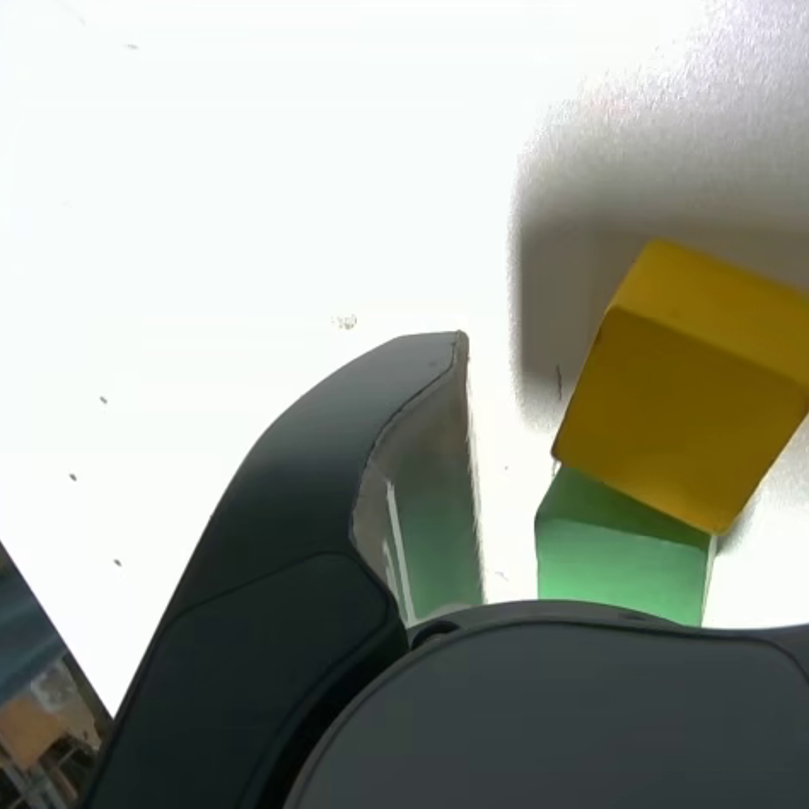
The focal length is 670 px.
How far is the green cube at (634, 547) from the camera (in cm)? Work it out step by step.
Physical size ≈ 4.0 cm
Edge pixels: (535, 529), (710, 561)
Apparent size = √((710 − 535)² + (561 − 529)²) = 178 px
Distance = focal length × physical size / apparent size = 670 × 4.0 / 178 = 15.1 cm
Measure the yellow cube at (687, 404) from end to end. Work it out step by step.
Physical size ≈ 5.5 cm
Edge pixels: (643, 503), (748, 271)
Apparent size = √((748 − 643)² + (503 − 271)²) = 255 px
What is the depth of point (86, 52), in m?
0.19
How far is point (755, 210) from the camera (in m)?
0.14
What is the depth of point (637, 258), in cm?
14.3
